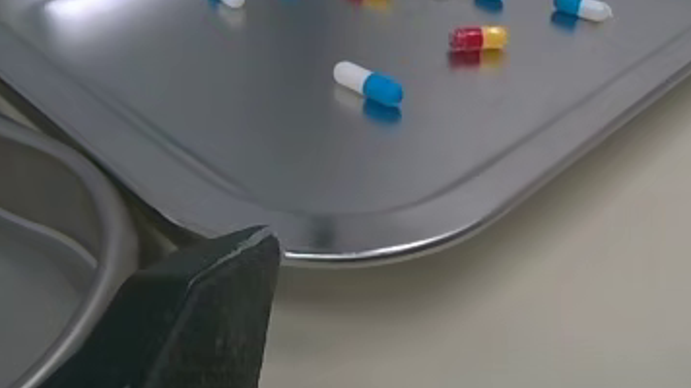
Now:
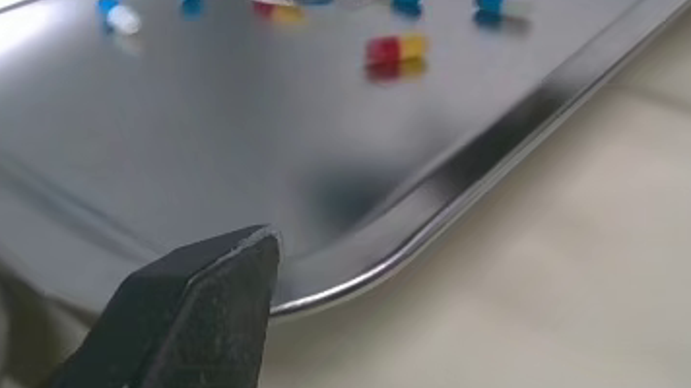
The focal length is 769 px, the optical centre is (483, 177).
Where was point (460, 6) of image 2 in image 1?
[541, 4]
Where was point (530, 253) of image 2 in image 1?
[594, 232]
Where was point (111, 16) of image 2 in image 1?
out of view
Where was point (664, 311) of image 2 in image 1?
out of view
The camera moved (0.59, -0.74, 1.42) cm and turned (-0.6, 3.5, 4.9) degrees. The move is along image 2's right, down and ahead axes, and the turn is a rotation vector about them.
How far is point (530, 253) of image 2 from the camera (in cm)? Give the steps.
In image 1: (594, 232)
Lens distortion: small
Corrected for the turn = (594, 232) rotated by (0.6, -3.5, -4.9) degrees = (550, 216)
Shift in y = 216 − 253 = -37 px
Pixels from centre = 216 − 177 = 39 px
Depth = (focal length × move down − pixels from centre × move ahead) / shift = (769 × (-0.74) − 39 × 1.42) / (-37) = (-569.06 − 55.38) / (-37) = -624.44 / (-37) = 16.9 cm
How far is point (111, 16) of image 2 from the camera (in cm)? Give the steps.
In image 1: out of view, so can't triangulate
Depth ≈ 23.6 cm
